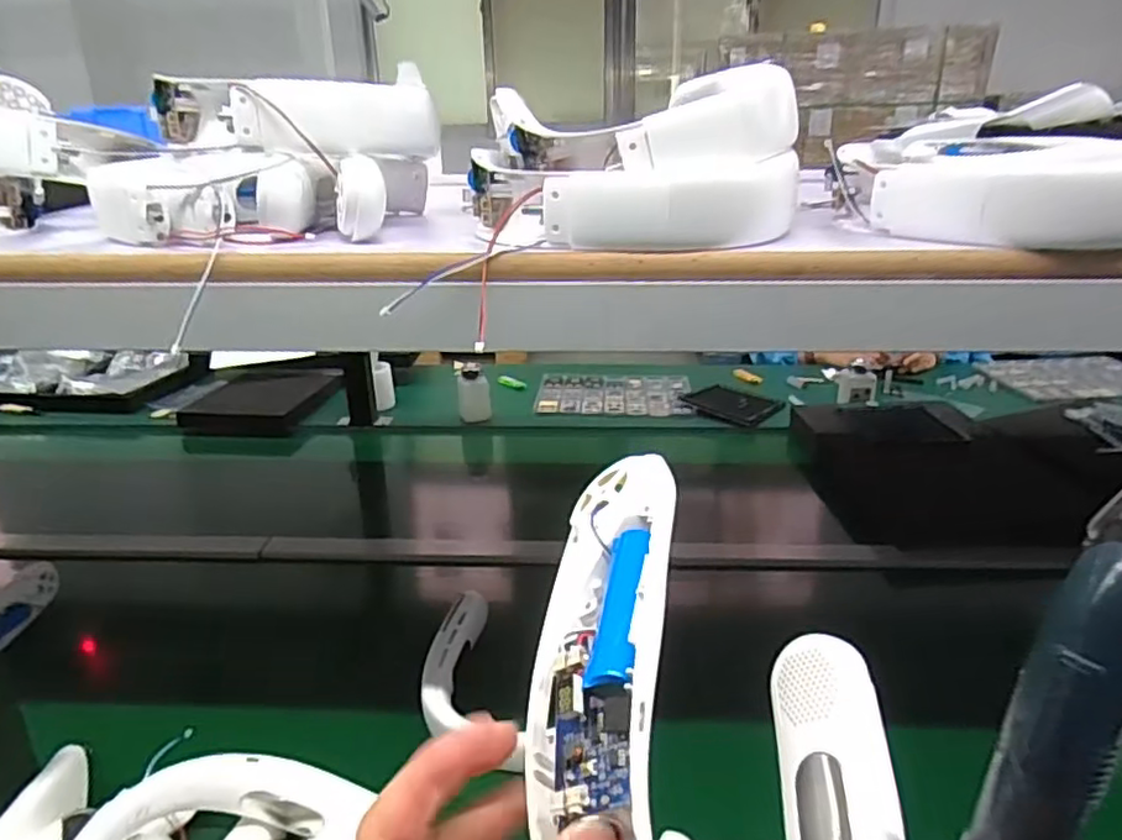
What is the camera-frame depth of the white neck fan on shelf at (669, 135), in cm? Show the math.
Edges: (495, 135), (798, 106)
Physical span across the view ≈ 18.6 cm
Span in pixels = √((798 - 495)² + (135 - 106)²) = 304 px
Focal length ≈ 730 px
Distance = focal length · physical span / span in pixels = 730 · 18.6 / 304 = 44.7 cm
